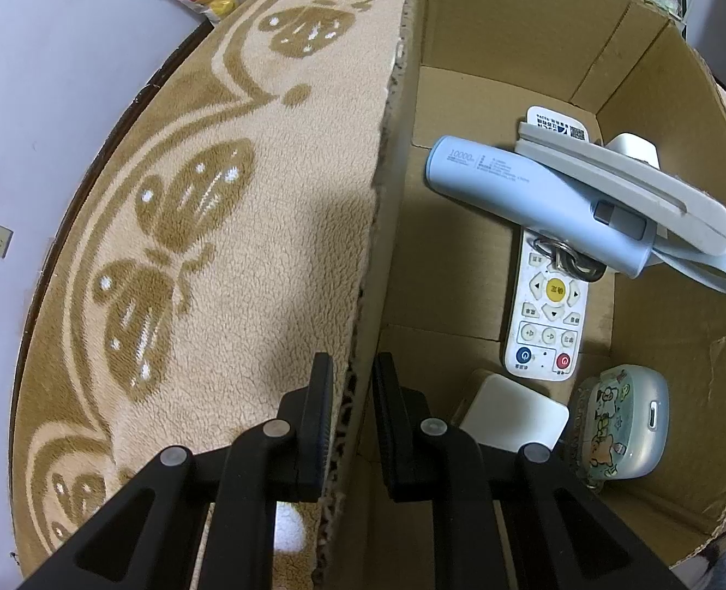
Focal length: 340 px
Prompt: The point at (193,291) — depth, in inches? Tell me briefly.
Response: 7.4 inches.

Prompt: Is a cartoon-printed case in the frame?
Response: yes

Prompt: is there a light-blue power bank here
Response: yes

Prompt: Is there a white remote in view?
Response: yes

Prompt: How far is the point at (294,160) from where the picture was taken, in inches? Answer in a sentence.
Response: The camera is 7.7 inches from the point at (294,160).

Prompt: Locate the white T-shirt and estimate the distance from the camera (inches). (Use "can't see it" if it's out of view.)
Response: can't see it

